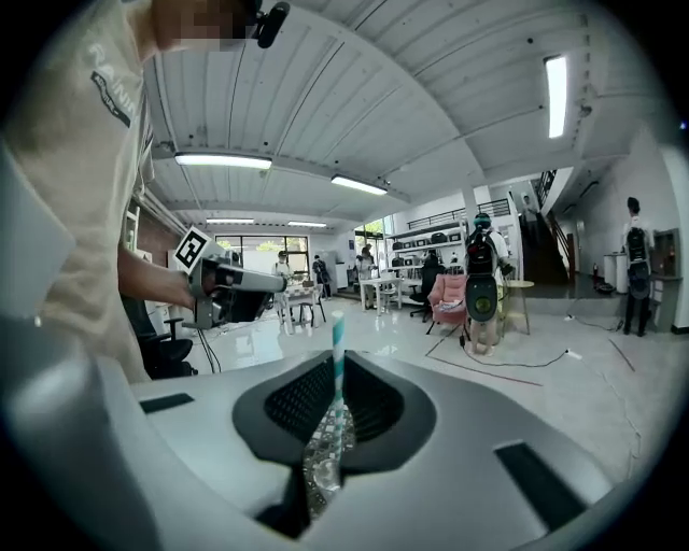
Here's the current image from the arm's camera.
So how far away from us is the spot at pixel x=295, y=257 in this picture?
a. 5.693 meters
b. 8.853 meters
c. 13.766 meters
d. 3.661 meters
a
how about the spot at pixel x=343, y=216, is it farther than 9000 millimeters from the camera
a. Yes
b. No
b
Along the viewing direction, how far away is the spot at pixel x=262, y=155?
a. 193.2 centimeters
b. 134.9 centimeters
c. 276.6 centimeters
a
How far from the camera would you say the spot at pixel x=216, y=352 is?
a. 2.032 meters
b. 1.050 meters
a
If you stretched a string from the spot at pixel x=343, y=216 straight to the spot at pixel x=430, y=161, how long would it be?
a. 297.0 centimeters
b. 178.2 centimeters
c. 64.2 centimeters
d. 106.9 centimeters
a
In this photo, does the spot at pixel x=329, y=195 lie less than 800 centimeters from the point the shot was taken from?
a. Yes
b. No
a
